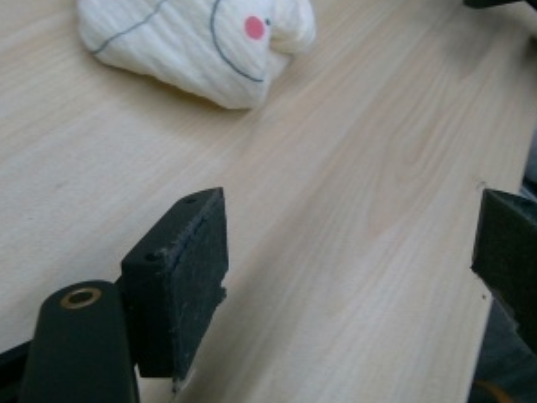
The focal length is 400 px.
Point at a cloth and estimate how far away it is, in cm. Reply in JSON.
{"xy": [205, 31], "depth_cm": 14.7}
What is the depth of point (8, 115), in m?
0.14
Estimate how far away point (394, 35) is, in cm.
26.8
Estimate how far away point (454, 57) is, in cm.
28.9
